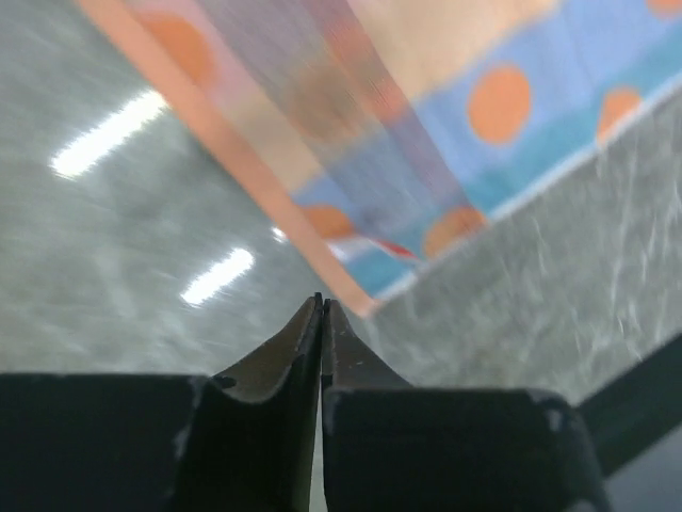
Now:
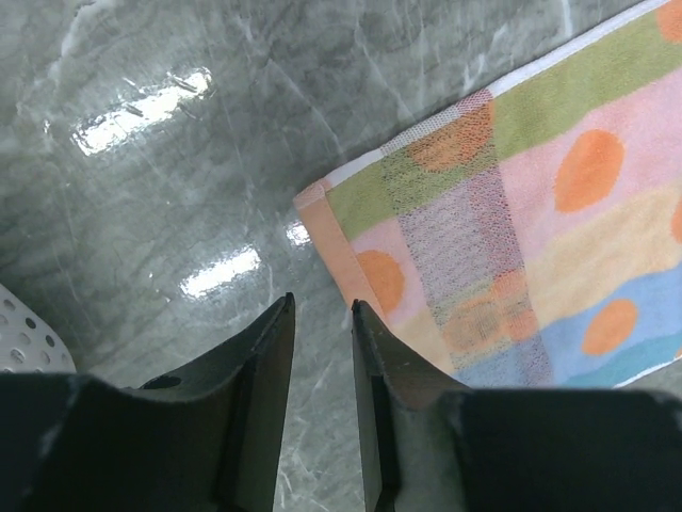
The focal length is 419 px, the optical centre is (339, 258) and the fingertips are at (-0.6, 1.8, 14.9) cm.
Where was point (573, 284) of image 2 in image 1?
[430, 38]
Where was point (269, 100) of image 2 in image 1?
out of view
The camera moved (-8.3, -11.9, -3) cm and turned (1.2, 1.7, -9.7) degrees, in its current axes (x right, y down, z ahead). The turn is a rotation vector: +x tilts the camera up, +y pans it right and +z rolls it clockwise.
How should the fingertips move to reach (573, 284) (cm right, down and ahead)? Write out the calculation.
Match in image 1: (430, 38)
Lens distortion: small
Corrected for the turn = (430, 38) rotated by (-1.2, -1.7, 9.7) degrees = (451, 68)
Parallax in y = 68 − 284 = -216 px
Pixels from centre = 68 − 258 = -190 px
Depth = (focal length × move down − pixels from centre × move ahead) ÷ parallax = (419 × (-11.9) − (-190) × (-3)) ÷ (-216) = (-4986.1 − 570) ÷ (-216) = -5556.1 ÷ (-216) = 25.7 cm
Right of the camera = (x − centre x) × depth ÷ focal length = (573 − 339) × 25.7 ÷ 419 = 14.4 cm
Down from the camera = (y − centre y) × depth ÷ focal length = (284 − 258) × 25.7 ÷ 419 = 1.6 cm
Offset = (right, down, depth) − fingertips = (14.4, 1.6, 25.7) − (-0.6, 1.8, 14.9) = (15.0, -0.2, 10.8) cm
Between the fingers? no
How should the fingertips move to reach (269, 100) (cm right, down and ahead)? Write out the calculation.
Match in image 1: out of view, so can't triangulate
Depth by eye ≈ 17.9 cm
Right of the camera = (x − centre x) × depth ÷ focal length = (269 − 339) × 17.9 ÷ 419 = -3.0 cm
Down from the camera = (y − centre y) × depth ÷ focal length = (100 − 258) × 17.9 ÷ 419 = -6.7 cm
Offset = (right, down, depth) − fingertips = (-3.0, -6.7, 17.9) − (-0.6, 1.8, 14.9) = (-2.4, -8.5, 3.0) cm
Between the fingers? no
